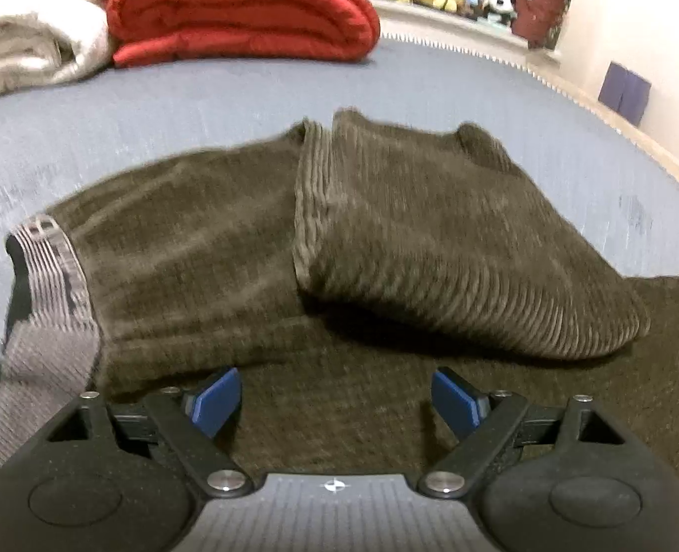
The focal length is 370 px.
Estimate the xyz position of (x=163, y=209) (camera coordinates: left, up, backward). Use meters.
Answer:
(0.126, 0.048, -0.245)

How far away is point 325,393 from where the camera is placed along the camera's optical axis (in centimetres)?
17.3

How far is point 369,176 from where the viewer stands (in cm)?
28.9

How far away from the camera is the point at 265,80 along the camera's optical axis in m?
0.57

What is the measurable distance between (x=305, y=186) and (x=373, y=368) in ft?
0.51

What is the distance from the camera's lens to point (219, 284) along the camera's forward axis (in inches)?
7.88

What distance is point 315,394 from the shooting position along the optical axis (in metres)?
0.17

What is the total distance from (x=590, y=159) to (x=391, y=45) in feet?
2.44

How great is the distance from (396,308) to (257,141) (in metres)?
0.26

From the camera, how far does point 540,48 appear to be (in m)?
1.22

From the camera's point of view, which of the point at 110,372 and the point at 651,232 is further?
the point at 651,232

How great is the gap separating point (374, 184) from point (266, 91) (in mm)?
349

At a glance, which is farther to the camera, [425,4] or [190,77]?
[425,4]

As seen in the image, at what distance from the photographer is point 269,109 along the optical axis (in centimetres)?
46.0

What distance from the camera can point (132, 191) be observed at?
0.25 metres

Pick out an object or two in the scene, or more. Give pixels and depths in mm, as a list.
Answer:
- folded red blanket (239, 9): 596 mm
- grey striped waistband (54, 268): 177 mm

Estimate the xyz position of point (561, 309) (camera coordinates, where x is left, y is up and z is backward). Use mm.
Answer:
(-133, -20, -195)

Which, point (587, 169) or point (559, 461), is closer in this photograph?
point (559, 461)
